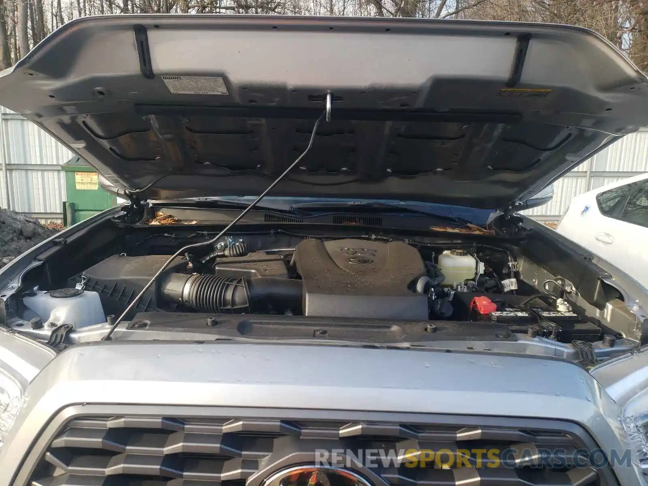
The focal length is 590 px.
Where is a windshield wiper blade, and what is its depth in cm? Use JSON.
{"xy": [374, 209], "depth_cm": 199.1}
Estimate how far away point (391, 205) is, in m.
1.955
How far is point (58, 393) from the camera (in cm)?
105.5
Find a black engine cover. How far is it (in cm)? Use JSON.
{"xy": [360, 278], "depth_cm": 147.4}
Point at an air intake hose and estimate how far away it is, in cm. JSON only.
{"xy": [233, 293], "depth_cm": 148.8}
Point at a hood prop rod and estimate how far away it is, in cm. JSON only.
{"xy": [222, 233], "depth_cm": 133.7}
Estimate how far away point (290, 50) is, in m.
1.254
